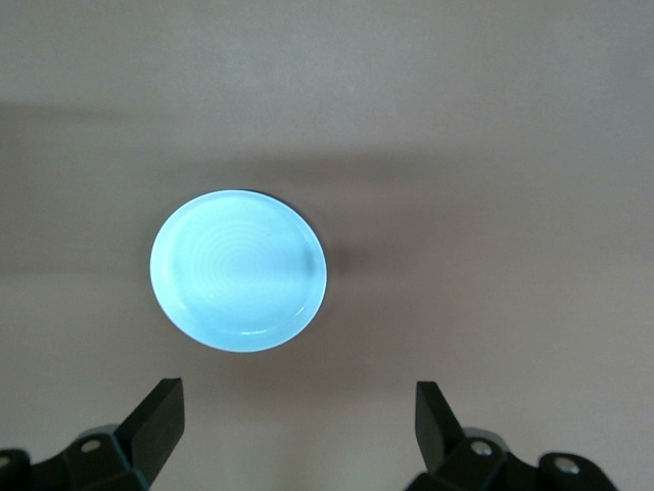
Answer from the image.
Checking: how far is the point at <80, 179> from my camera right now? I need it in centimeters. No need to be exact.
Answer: About 40 cm
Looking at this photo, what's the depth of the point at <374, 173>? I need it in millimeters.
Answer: About 409 mm
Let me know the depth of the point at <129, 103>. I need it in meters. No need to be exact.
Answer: About 0.38 m
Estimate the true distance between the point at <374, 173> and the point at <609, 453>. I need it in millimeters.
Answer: About 518 mm
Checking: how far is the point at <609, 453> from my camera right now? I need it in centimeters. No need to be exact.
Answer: About 55 cm
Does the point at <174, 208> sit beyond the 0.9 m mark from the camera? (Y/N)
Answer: N
